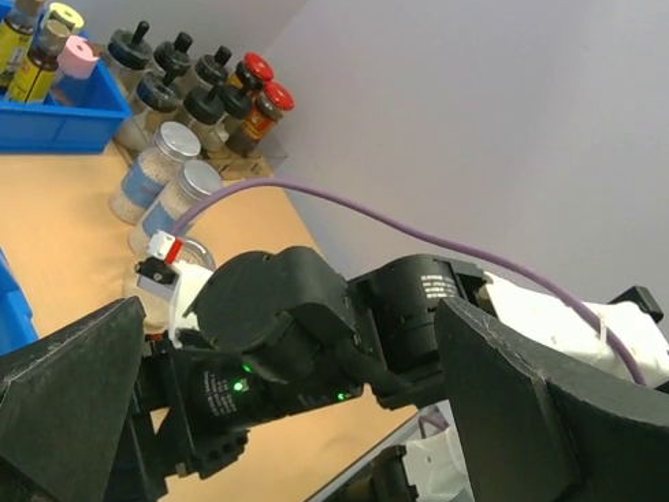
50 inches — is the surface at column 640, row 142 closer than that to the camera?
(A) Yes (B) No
(A) Yes
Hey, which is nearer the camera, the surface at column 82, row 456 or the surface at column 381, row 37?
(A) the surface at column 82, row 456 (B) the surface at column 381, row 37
(A) the surface at column 82, row 456
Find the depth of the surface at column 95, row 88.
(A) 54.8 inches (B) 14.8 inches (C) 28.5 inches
(C) 28.5 inches
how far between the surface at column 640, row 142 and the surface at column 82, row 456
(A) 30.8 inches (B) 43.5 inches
(A) 30.8 inches
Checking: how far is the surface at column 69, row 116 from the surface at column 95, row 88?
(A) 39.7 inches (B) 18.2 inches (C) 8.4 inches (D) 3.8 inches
(D) 3.8 inches
